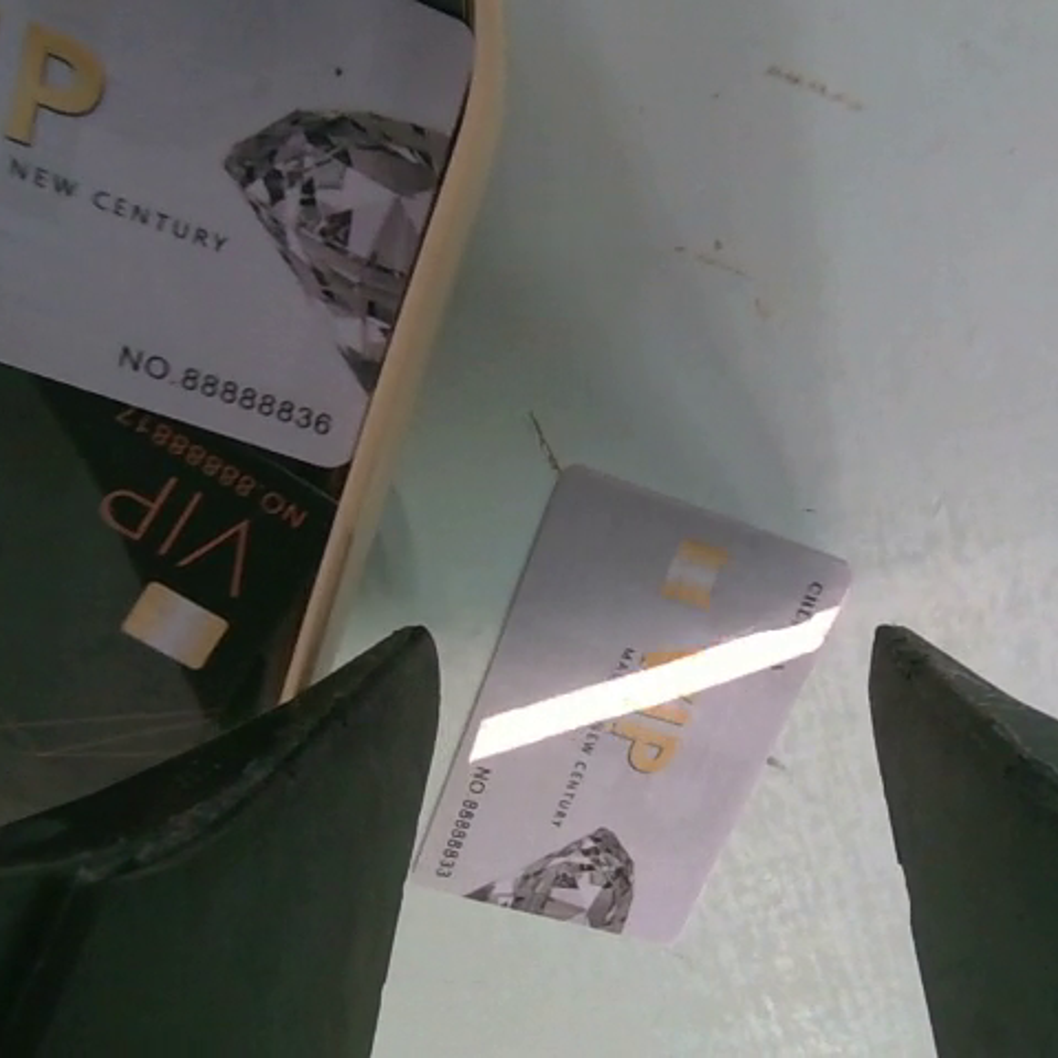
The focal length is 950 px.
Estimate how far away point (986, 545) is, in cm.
16.7
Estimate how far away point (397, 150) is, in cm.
10.6
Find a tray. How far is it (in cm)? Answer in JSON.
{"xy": [404, 347], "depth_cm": 11.3}
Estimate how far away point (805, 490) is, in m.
0.160
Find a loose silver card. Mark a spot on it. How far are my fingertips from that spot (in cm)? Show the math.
Where the fingertips would meet: at (651, 645), depth ≈ 14.9 cm
Loose silver card: at (633, 702), depth ≈ 17.0 cm
Ahead = object depth − fingertip depth = 17.0 − 14.9 = 2.1 cm
Right of the fingertips ≈ -0.3 cm
Down from the fingertips ≈ 1.3 cm
Distance = √(ahead² + right² + down²) = √(2.1² + (-0.3)² + 1.3²) = 2.5 cm
